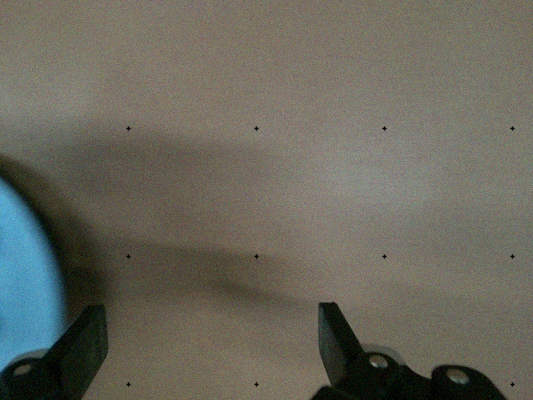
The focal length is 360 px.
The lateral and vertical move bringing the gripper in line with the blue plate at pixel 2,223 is one hundred twenty-nine millimetres to the left and twenty-seven millimetres up.
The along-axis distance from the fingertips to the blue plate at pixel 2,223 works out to fifty-four millimetres.
